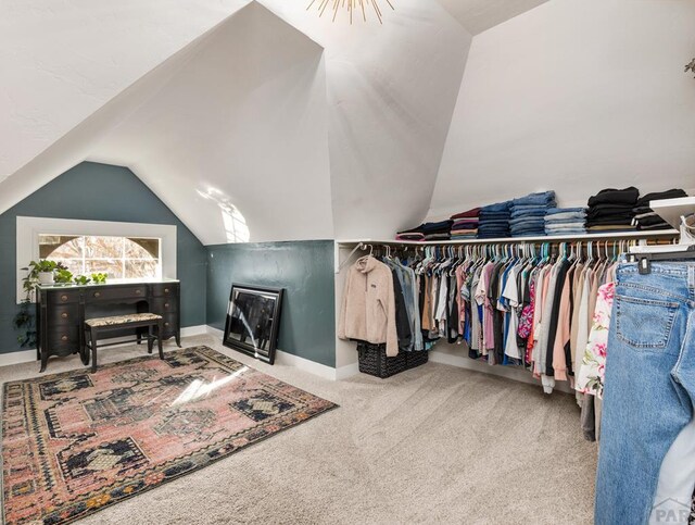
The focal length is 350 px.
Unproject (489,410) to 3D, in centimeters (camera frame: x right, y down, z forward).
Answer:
(111, 116, 274)

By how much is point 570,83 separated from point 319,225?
231 centimetres

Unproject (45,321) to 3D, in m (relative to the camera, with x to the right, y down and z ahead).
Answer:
(-3.23, 0.63, 3.73)

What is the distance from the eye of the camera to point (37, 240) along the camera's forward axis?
13.6ft

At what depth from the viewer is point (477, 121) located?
10.4 ft

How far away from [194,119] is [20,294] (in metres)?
3.12

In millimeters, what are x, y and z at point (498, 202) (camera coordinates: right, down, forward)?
(1502, -592, 3461)

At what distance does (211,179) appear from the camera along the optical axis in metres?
3.85

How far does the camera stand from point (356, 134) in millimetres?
2762

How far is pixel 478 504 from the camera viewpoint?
5.62 feet

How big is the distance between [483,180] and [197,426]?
10.8 feet

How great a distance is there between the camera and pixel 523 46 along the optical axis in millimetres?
2627

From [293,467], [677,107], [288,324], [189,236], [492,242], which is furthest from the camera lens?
[189,236]

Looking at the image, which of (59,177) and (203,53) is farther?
(59,177)

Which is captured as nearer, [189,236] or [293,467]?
[293,467]

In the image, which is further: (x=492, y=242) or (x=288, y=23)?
(x=492, y=242)

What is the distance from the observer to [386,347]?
10.9 ft

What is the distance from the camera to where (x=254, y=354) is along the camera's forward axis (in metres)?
4.12

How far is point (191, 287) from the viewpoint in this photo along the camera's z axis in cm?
541

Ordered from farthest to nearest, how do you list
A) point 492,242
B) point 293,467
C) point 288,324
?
point 288,324
point 492,242
point 293,467

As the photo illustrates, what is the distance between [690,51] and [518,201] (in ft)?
4.44

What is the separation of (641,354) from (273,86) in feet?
8.37

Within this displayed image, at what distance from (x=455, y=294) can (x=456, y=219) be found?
79 centimetres
